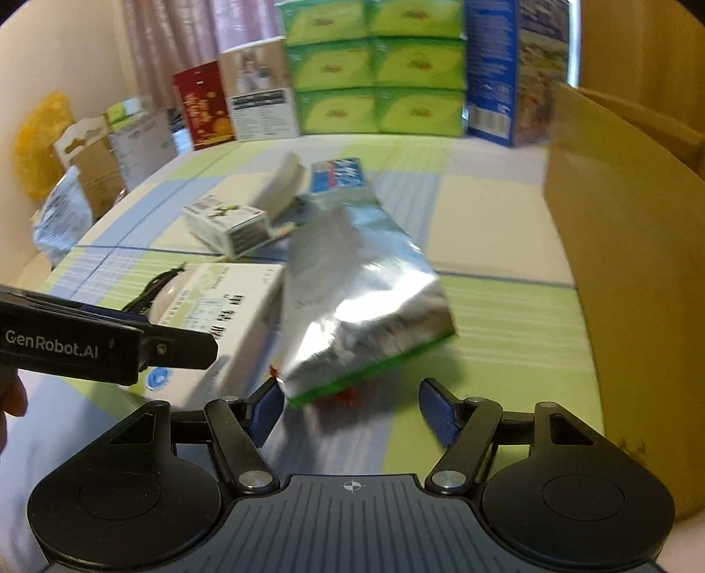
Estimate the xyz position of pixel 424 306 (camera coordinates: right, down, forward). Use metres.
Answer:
(0.032, 0.001, 0.141)

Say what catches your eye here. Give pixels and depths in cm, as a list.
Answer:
- crinkled silver foil pouch [357, 304]: 14.7 cm

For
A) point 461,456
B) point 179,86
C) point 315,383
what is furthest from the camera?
point 179,86

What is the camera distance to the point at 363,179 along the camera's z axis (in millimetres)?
285

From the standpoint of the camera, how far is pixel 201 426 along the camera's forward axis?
0.082 metres

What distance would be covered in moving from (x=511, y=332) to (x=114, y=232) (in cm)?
46.9

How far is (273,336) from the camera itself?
203 mm

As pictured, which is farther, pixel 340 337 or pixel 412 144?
pixel 412 144

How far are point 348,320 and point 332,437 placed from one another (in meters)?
0.061

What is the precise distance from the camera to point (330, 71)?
15.90 inches

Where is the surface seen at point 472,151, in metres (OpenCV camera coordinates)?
(0.166, -0.209, 0.396)

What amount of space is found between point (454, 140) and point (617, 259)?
361mm

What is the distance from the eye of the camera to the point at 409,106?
1.375 ft

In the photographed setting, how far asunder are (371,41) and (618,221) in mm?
408

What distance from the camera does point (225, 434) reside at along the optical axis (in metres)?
0.073

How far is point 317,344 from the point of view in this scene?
0.467 feet

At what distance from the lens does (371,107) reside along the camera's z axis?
0.436 metres

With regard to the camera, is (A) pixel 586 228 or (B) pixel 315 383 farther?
(A) pixel 586 228
